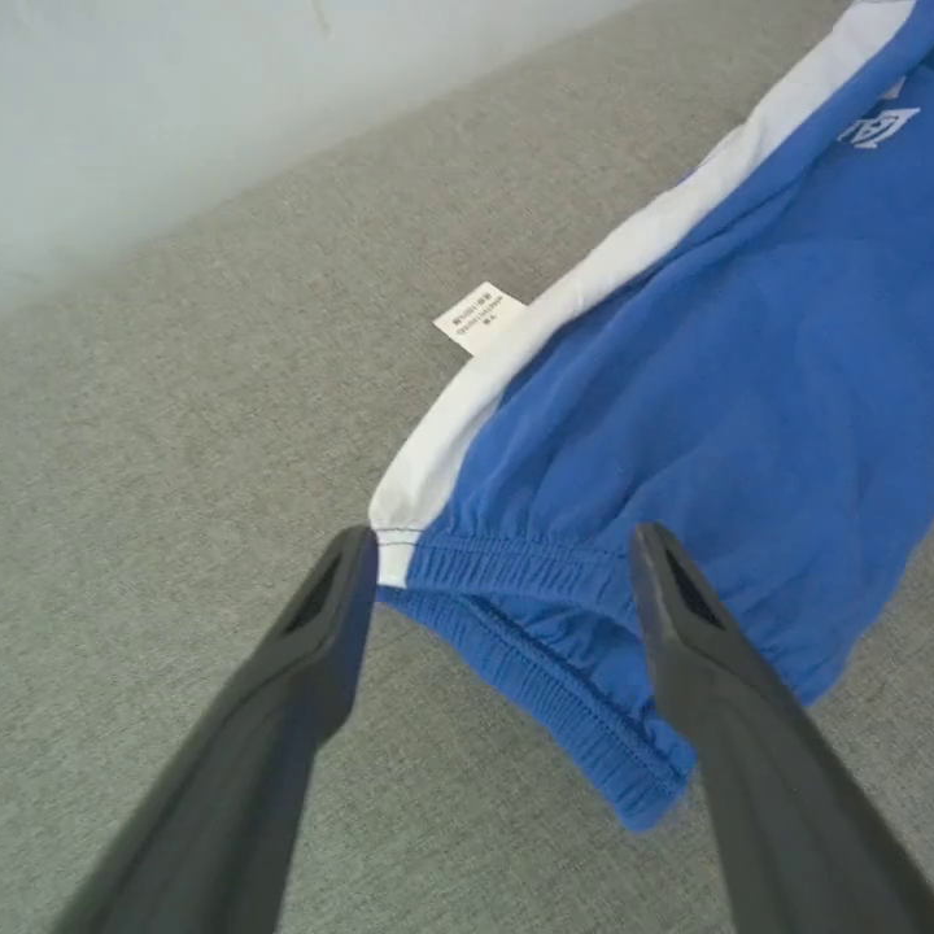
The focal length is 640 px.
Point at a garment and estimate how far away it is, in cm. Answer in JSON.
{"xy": [747, 387], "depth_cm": 19.4}
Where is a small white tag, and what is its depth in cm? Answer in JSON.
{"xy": [483, 315], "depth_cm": 25.1}
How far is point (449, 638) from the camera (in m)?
0.17
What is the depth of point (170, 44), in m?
0.34
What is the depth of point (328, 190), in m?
0.31
